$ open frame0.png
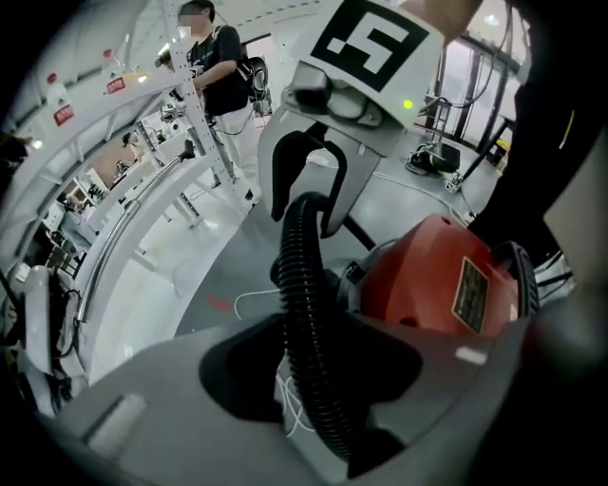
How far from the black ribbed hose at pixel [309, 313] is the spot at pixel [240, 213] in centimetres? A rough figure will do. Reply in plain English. Straight-line distance, the spot at pixel [240, 213] to the black ribbed hose at pixel [309, 313]: 81 centimeters.
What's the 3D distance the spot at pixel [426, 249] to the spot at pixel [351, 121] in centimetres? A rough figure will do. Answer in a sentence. In the real scene, the spot at pixel [426, 249] and the spot at pixel [351, 121] are separated by 11 centimeters, point to point.
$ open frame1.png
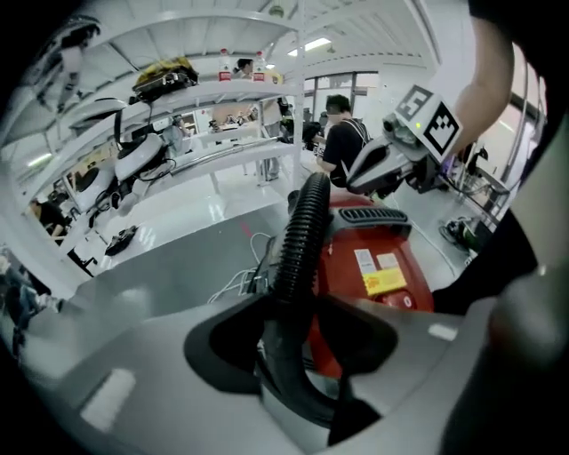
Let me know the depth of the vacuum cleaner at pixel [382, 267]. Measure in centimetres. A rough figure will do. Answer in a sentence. Seen from the camera, the vacuum cleaner at pixel [382, 267] lies at a depth of 14 centimeters.
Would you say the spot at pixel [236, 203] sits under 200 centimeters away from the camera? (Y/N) Y
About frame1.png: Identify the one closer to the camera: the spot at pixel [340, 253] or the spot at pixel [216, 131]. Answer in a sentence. Depth-wise, of the spot at pixel [340, 253] and the spot at pixel [216, 131], the nearer is the spot at pixel [340, 253].
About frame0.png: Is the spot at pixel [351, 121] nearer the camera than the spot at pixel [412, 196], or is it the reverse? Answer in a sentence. Comparing the spot at pixel [351, 121] with the spot at pixel [412, 196], the nearer to the camera is the spot at pixel [351, 121].
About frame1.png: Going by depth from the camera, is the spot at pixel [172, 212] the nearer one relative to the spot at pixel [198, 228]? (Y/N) N
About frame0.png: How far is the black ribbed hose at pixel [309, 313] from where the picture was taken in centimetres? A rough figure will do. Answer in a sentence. Looking through the camera, the black ribbed hose at pixel [309, 313] is about 9 centimeters away.
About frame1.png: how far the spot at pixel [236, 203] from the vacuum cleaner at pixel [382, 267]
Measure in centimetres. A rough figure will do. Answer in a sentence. Going straight from the spot at pixel [236, 203] to the vacuum cleaner at pixel [382, 267] covers 119 centimeters.
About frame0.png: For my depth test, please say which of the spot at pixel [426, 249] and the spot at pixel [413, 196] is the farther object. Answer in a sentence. Seen from the camera, of the spot at pixel [426, 249] and the spot at pixel [413, 196] the further one is the spot at pixel [413, 196].
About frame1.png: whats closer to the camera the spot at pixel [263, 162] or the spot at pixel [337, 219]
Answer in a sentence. From the camera's viewpoint, the closer of the spot at pixel [263, 162] and the spot at pixel [337, 219] is the spot at pixel [337, 219].
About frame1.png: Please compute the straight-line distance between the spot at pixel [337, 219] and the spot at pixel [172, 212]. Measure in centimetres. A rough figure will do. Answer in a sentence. The actual distance between the spot at pixel [337, 219] and the spot at pixel [172, 212] is close to 147 centimeters.
